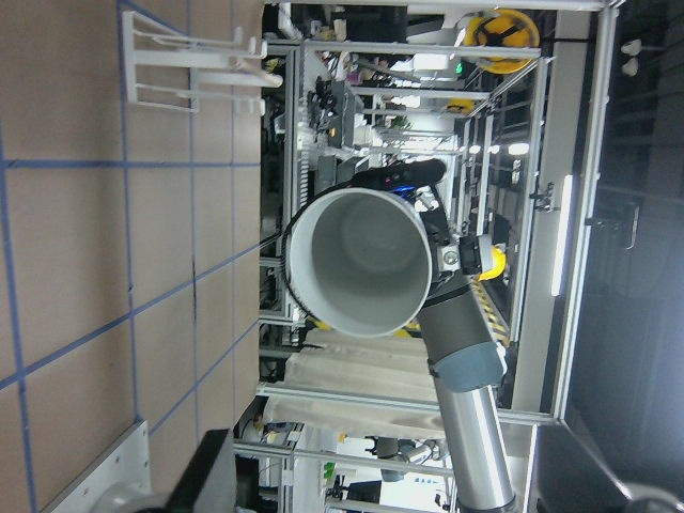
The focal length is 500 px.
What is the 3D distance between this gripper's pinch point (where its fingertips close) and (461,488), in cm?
41.4

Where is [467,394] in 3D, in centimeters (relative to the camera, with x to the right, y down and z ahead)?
(12.1, 13.5, 48.9)

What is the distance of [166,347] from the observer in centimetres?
94.4

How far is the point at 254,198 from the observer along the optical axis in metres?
1.418

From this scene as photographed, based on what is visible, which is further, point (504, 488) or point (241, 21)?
point (241, 21)

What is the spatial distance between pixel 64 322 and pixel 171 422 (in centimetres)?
42.3

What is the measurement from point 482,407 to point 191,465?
426 mm

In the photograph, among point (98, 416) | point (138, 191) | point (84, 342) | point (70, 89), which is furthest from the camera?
point (138, 191)

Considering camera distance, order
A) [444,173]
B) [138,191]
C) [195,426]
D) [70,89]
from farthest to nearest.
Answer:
[195,426] → [138,191] → [70,89] → [444,173]

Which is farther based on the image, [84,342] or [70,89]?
[84,342]

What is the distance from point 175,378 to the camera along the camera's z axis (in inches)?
39.09

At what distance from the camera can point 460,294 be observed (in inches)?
18.48

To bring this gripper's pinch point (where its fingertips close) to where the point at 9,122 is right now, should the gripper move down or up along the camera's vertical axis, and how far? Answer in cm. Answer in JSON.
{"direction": "up", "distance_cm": 20.2}

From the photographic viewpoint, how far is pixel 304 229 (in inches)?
14.47

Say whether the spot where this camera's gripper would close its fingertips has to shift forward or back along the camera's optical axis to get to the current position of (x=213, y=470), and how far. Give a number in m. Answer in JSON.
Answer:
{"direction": "back", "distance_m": 0.037}

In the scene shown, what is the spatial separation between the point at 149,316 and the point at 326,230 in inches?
23.33

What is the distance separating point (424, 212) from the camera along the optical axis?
0.450 m

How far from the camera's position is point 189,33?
0.931 m

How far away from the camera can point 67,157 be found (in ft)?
2.044

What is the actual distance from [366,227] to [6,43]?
43.4cm

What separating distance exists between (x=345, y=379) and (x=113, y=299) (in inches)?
67.27

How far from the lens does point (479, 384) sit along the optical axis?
0.475 meters

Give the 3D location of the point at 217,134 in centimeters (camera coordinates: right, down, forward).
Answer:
(-28.3, -27.7, 110.1)

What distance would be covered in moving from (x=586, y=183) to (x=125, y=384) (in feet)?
3.985

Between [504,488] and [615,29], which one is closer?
[504,488]

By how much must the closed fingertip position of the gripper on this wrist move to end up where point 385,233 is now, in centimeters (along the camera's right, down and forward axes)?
(2.1, -7.8, 24.6)

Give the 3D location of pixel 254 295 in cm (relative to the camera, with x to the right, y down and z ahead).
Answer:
(-27.2, 11.2, 149.8)
